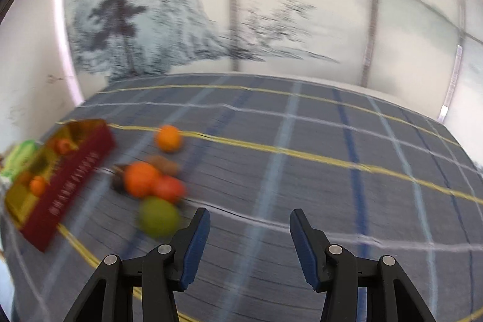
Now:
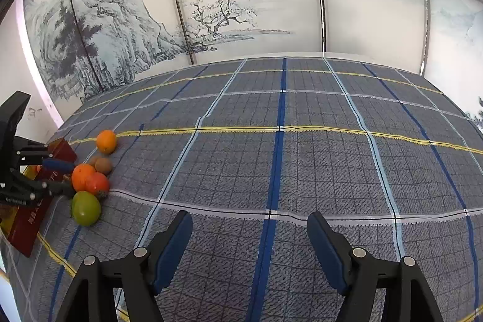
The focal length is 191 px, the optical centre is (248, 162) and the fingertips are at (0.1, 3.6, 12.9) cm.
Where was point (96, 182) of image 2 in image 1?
[173, 189]
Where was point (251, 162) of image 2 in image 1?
[336, 192]
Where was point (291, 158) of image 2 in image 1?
[366, 193]
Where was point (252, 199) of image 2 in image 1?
[344, 224]
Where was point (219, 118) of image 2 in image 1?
[297, 143]
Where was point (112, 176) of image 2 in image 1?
[187, 183]
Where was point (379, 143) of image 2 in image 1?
[420, 188]
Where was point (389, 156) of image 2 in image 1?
[426, 199]
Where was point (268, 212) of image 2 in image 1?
[358, 236]
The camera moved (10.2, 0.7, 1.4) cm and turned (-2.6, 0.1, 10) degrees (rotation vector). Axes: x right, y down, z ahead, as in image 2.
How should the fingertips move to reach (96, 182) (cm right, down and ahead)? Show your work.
Match in image 1: (173, 189)
Lens distortion: too large to triangulate
Estimated depth: about 16.5 cm
Right of the camera: about -17.3 cm
Down from the camera: about 2.3 cm
From the fingertips = (right, down, depth) - fingertips = (-17.3, 2.3, 16.5) - (0.1, 3.6, 12.9) = (-17.4, -1.3, 3.6) cm
Between the fingers? no
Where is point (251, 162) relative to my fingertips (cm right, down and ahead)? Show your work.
Match in image 1: (336, 192)
Lens distortion: too large to triangulate
Estimated depth: about 18.4 cm
Right of the camera = (x - centre x) * depth / focal length = (251 - 248) * 18.4 / 191 = 0.3 cm
Down from the camera = (y - centre y) * depth / focal length = (162 - 162) * 18.4 / 191 = 0.0 cm
From the fingertips = (right, down, depth) - fingertips = (0.3, 0.0, 18.4) - (0.1, 3.6, 12.9) = (0.2, -3.6, 5.5) cm
Between the fingers? no
